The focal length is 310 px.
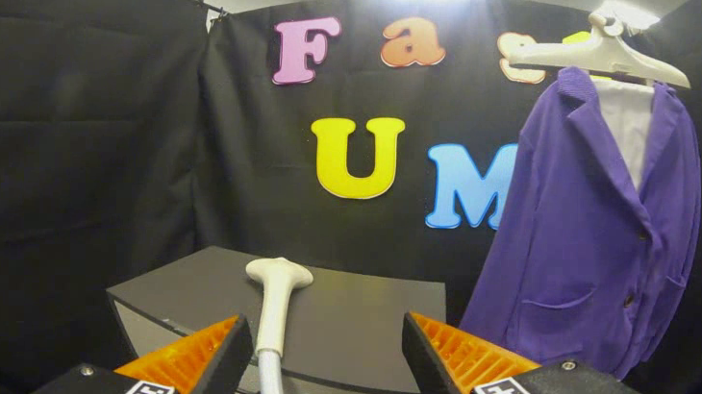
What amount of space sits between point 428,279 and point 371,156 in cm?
50.9

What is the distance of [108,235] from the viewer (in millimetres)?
778

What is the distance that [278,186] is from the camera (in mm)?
1061

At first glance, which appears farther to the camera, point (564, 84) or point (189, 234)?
point (189, 234)

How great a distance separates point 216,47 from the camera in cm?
108.7

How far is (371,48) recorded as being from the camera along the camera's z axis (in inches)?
40.28

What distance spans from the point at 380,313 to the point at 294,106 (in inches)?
34.24

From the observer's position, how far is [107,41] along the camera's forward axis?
685 millimetres

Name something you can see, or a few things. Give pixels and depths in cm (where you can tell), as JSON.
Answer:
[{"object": "purple jacket", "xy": [590, 242], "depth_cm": 35.7}, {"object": "pale hanger", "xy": [600, 57]}]

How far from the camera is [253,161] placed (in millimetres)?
1068

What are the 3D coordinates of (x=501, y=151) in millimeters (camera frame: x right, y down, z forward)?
(487, -163, 925)

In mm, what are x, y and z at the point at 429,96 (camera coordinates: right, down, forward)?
(269, -383, 989)

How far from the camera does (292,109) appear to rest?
1.061 meters

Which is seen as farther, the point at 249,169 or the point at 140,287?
the point at 249,169

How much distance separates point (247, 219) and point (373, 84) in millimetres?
703

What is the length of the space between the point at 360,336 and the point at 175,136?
1006 mm

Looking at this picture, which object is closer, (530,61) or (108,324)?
(530,61)

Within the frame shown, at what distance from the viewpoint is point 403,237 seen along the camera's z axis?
3.348 ft
